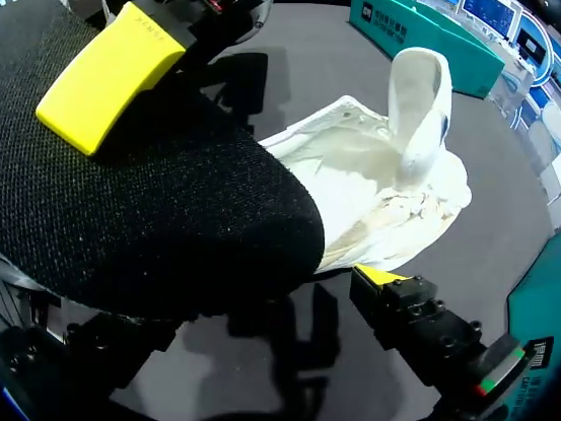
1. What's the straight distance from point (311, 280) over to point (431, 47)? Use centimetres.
42.2 centimeters
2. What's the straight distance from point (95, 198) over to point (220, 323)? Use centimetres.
17.0 centimeters
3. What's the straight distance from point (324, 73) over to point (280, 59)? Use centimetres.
9.0 centimeters
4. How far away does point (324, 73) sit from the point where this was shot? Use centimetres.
30.7 centimeters
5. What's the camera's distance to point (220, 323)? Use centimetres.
16.9 centimeters
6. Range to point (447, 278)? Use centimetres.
17.6 centimeters
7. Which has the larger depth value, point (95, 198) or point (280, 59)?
point (280, 59)
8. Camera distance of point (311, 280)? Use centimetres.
18.5 centimeters
